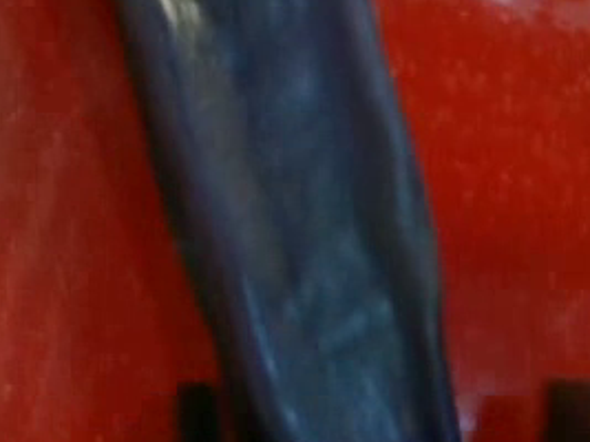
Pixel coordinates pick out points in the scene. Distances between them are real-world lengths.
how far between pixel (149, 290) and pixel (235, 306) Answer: 0.039 m.
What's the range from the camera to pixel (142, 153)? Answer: 0.226 m.
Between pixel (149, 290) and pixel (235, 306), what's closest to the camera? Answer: Pixel (235, 306).
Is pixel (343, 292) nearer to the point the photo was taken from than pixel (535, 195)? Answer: Yes.
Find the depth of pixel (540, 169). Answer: 0.230 m.
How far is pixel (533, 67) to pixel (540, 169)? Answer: 0.018 m.
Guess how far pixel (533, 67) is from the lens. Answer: 0.233 m.
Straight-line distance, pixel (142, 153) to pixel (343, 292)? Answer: 0.056 m.
